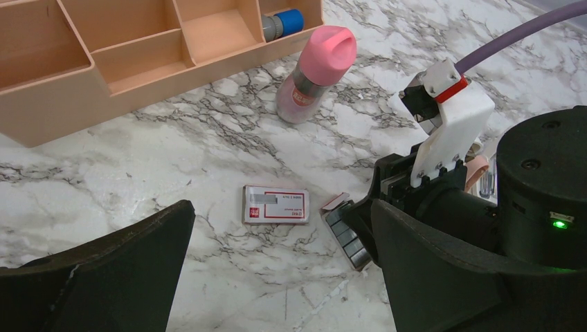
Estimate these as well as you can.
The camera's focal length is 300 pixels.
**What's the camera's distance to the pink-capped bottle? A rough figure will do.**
Roughly 234 mm

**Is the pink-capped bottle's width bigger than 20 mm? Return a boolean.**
True

